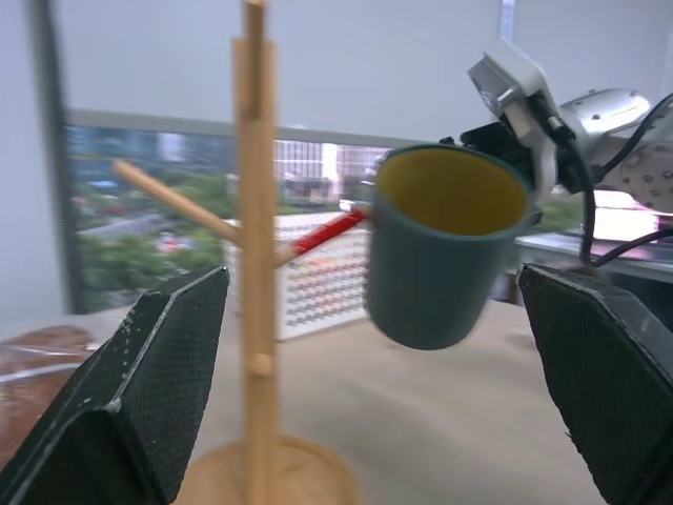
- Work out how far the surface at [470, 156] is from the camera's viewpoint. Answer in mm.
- Approximately 235 mm.
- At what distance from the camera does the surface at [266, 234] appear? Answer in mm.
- It's roughly 224 mm from the lens.
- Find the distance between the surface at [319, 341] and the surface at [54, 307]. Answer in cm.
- ~41.9 cm
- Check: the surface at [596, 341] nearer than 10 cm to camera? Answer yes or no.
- yes
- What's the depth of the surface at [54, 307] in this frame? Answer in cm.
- Looks like 62.2 cm.
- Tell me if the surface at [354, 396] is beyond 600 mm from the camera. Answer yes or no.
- no
